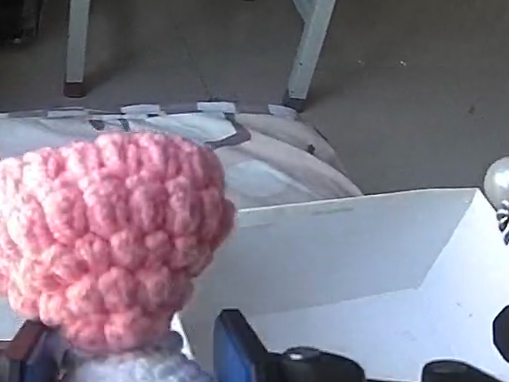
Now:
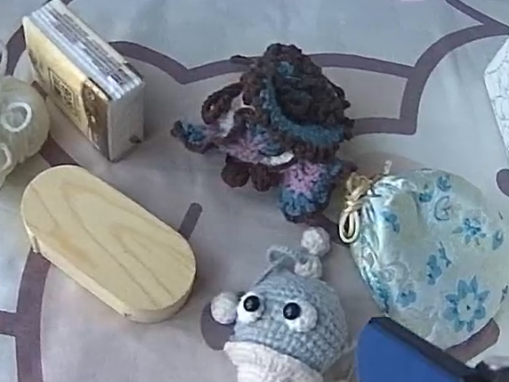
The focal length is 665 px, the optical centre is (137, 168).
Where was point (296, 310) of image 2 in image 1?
out of view
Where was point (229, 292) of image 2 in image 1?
out of view
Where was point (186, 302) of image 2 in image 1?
out of view
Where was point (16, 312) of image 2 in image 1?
out of view
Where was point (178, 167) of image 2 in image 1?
out of view
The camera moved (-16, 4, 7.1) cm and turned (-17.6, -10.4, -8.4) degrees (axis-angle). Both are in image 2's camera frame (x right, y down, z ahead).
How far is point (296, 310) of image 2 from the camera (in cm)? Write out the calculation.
Match in image 1: out of view, so can't triangulate
Depth by eye ≈ 26.4 cm
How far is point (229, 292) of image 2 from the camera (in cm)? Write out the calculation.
Match in image 1: out of view, so can't triangulate
Depth by eye ≈ 31.5 cm
